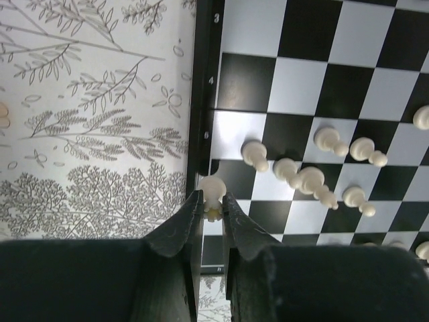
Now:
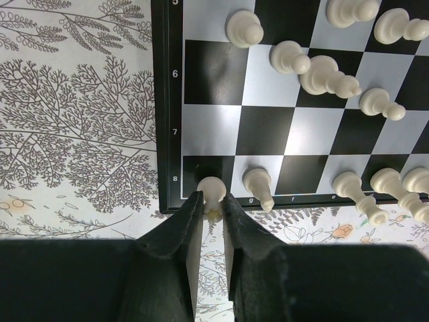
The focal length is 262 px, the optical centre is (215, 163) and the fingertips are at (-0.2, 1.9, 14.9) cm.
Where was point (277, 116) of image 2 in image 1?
[278, 207]
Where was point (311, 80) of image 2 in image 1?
[303, 185]
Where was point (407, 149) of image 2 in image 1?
[384, 229]
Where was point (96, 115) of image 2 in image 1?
[138, 202]
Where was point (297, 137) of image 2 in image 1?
[294, 221]
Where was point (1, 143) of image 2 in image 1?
[63, 221]
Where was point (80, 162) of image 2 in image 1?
[121, 235]
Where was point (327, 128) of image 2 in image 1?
[318, 214]
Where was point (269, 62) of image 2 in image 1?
[272, 171]
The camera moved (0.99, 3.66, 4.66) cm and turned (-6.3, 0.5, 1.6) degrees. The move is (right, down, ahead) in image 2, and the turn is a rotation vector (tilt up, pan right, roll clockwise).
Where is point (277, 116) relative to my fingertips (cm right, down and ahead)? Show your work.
In image 1: (278, 207)
Lens distortion: small
Without the rotation = (278, 207) rotated by (6.3, -0.5, -1.6) degrees = (276, 176)
Disparity in y = 176 − 116 = 60 px
Pixels from centre = 176 − 163 = 13 px
Depth = (focal length × move down − pixels from centre × move ahead) / disparity = (262 × 3.66 − 13 × 4.66) / 60 = (958.92 − 60.58) / 60 = 898.34 / 60 = 15.0 cm
Right of the camera = (x − centre x) × depth / focal length = (277 − 215) × 15.0 / 262 = 3.5 cm
Down from the camera = (y − centre y) × depth / focal length = (116 − 163) × 15.0 / 262 = -2.7 cm
From the fingertips = (right, down, depth) − fingertips = (3.5, -2.7, 15.0) − (-0.2, 1.9, 14.9) = (3.7, -4.6, 0.1) cm
Between the fingers? no
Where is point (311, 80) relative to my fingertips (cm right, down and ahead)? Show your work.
In image 1: (303, 185)
Lens distortion: small
Without the rotation = (303, 185) rotated by (6.3, -0.5, -1.6) degrees = (300, 154)
Disparity in y = 154 − 80 = 74 px
Pixels from centre = 154 − 163 = -9 px
Depth = (focal length × move down − pixels from centre × move ahead) / disparity = (262 × 3.66 − (-9) × 4.66) / 74 = (958.92 − (-41.94)) / 74 = 1000.86 / 74 = 13.5 cm
Right of the camera = (x − centre x) × depth / focal length = (311 − 215) × 13.5 / 262 = 4.9 cm
Down from the camera = (y − centre y) × depth / focal length = (80 − 163) × 13.5 / 262 = -4.3 cm
From the fingertips = (right, down, depth) − fingertips = (4.9, -4.3, 13.5) − (-0.2, 1.9, 14.9) = (5.1, -6.2, -1.4) cm
Between the fingers? no
